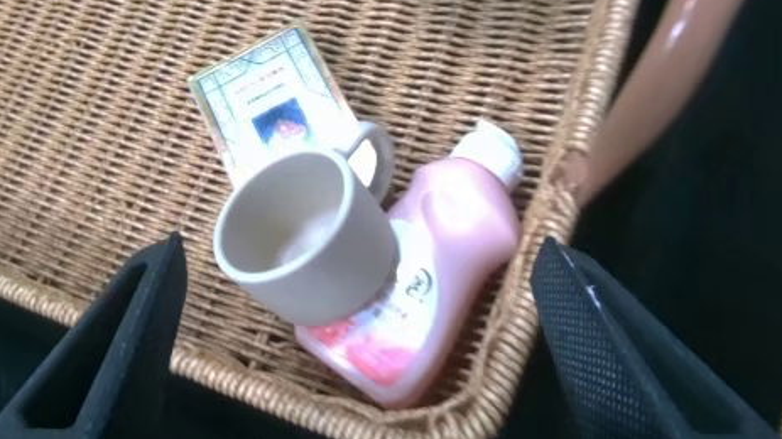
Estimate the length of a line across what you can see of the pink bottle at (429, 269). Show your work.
Real size ≈ 10.1 cm
Edges: (346, 378), (519, 152)
Size in the image = √((519 - 346)² + (378 - 152)²) = 285 px
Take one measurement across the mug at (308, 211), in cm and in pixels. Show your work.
Real size ≈ 6.0 cm
Edges: (284, 155), (352, 314)
Size in the image = √((352 - 284)² + (314 - 155)²) = 173 px
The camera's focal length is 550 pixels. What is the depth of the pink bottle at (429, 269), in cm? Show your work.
Distance from the camera = focal length · real size / size in the image = 550 · 10.1 / 285 = 19.5 cm
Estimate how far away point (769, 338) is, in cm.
19.1
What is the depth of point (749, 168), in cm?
20.8
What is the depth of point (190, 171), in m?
0.260
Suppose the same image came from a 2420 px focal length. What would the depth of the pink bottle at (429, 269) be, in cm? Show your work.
Distance from the camera = focal length · real size / size in the image = 2420 · 10.1 / 285 = 85.8 cm
